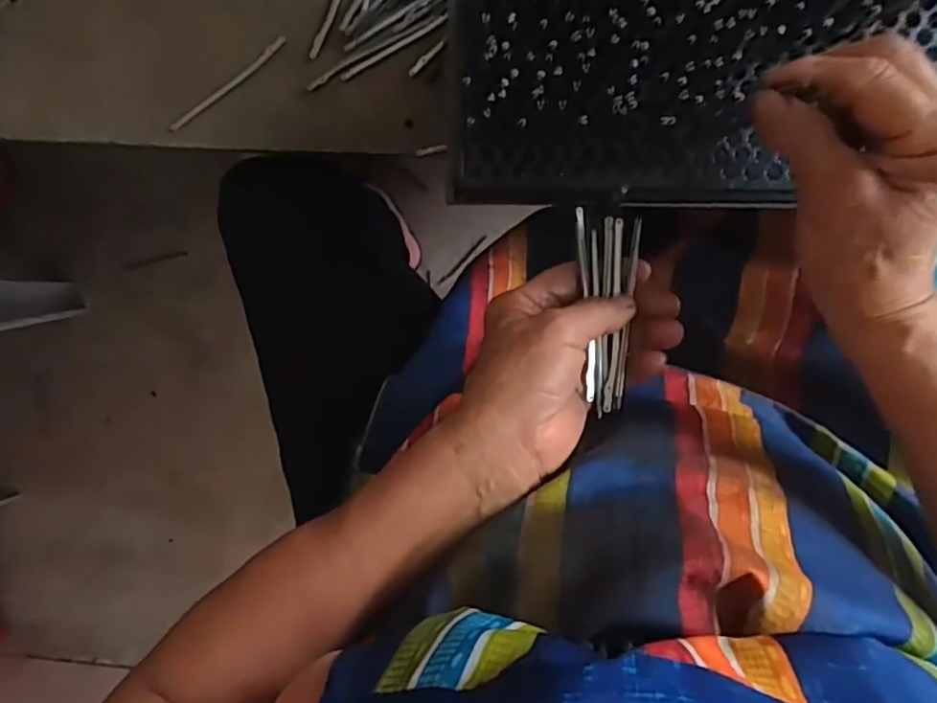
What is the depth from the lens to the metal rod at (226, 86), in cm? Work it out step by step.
Edges: (171, 132), (286, 39)
Actual span parallel to the image plane ≈ 10.7 cm
Span in the image = √((286 - 171)² + (132 - 39)²) = 148 px
Focal length ≈ 620 px
Depth = focal length · actual span / span in the image = 620 · 10.7 / 148 = 44.8 cm
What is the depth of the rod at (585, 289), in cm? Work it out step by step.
Edges: (580, 206), (593, 401)
Actual span parallel to the image plane ≈ 10.9 cm
Span in the image = √((593 - 580)² + (401 - 206)²) = 195 px
Depth = focal length · actual span / span in the image = 620 · 10.9 / 195 = 34.7 cm
